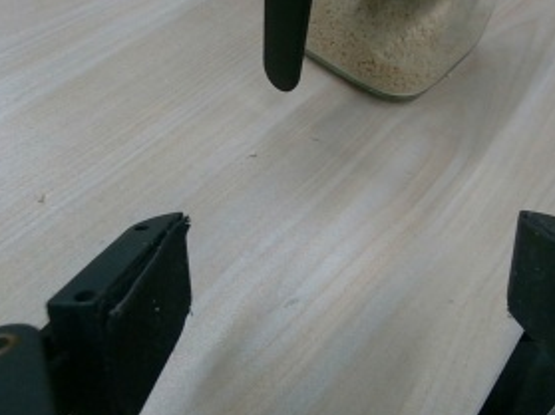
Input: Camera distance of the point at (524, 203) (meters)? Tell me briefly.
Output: The point at (524, 203) lies at roughly 0.146 meters from the camera.
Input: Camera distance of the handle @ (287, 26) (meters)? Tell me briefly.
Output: The handle @ (287, 26) lies at roughly 0.131 meters from the camera.
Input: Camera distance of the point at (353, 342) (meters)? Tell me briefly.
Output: The point at (353, 342) lies at roughly 0.123 meters from the camera.
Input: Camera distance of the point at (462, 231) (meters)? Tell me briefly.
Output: The point at (462, 231) lies at roughly 0.141 meters from the camera.
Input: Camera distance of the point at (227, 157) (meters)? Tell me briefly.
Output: The point at (227, 157) lies at roughly 0.160 meters from the camera.
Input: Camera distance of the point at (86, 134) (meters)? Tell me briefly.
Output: The point at (86, 134) lies at roughly 0.168 meters from the camera.
